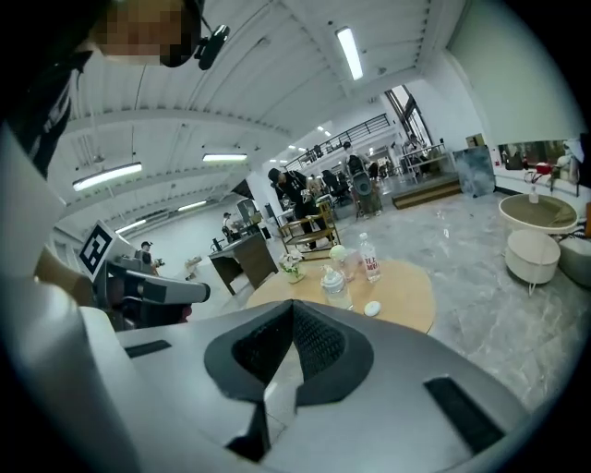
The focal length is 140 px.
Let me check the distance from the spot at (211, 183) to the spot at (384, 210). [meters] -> They're about 5.338 m apart.
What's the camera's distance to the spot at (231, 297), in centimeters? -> I'd say 200.7 cm.
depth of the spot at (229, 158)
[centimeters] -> Its depth is about 284.1 cm.
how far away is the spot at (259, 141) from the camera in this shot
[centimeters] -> Around 323.6 cm.
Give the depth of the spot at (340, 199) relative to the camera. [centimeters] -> It's 421.5 cm away.
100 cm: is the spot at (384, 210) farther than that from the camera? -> yes
